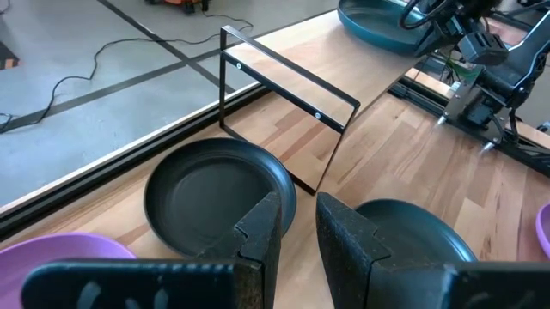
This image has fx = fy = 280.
Operator: By how much should the gripper move forward to bring its tips level with the purple plate seen at 45,249? Roughly is fine.
Robot: 0.14 m.
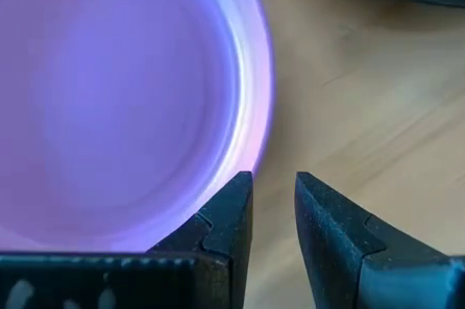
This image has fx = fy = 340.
Operator: By how much should the gripper move forward to bring its tips level with the purple plate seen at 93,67? Roughly is fine.
Robot: 0.08 m.
